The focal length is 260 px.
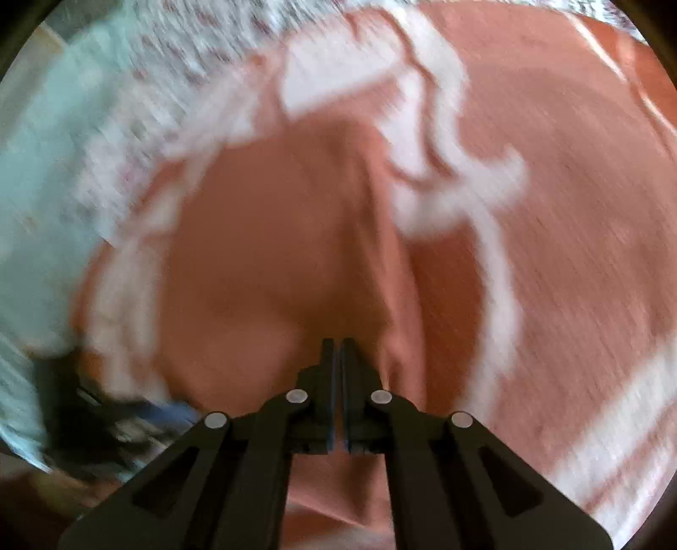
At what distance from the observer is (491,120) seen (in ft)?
0.57

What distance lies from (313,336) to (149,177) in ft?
1.88

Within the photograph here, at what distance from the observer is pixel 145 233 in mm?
372

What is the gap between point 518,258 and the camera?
140mm

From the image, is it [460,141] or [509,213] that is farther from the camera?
[460,141]

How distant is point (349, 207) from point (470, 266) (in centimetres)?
9.0

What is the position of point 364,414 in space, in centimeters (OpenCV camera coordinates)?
(0.9, 4.4, 7.8)

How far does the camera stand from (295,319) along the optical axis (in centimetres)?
16.6

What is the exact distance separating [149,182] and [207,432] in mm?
600

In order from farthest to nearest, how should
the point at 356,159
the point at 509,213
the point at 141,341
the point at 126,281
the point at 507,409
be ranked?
the point at 126,281 → the point at 141,341 → the point at 356,159 → the point at 509,213 → the point at 507,409

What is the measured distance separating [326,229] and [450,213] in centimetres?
9.1

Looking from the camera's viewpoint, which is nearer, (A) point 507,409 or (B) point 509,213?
(A) point 507,409

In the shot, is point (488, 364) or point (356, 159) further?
point (356, 159)

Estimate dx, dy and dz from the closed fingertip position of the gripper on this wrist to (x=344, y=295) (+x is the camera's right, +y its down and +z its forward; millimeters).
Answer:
(4, -28, 28)

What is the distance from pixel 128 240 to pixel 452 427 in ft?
1.91

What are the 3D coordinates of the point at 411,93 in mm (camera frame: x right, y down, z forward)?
(77, -193, 212)

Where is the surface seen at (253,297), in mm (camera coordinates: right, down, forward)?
(-60, 12, 183)

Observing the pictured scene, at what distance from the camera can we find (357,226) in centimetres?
16.9

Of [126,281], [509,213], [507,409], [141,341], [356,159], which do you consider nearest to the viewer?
[507,409]

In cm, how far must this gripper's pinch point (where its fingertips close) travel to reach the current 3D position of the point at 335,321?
2.8

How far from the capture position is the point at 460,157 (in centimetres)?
18.5

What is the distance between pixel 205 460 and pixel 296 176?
0.20m

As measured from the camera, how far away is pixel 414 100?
8.29 inches

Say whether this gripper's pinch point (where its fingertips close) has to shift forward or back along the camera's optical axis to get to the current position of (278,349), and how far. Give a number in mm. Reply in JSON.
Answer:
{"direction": "forward", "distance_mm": 35}

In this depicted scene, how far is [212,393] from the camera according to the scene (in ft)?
0.59

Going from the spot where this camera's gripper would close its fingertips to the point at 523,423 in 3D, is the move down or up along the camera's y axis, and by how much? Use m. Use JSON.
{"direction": "down", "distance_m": 0.042}

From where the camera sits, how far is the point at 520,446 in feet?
0.32
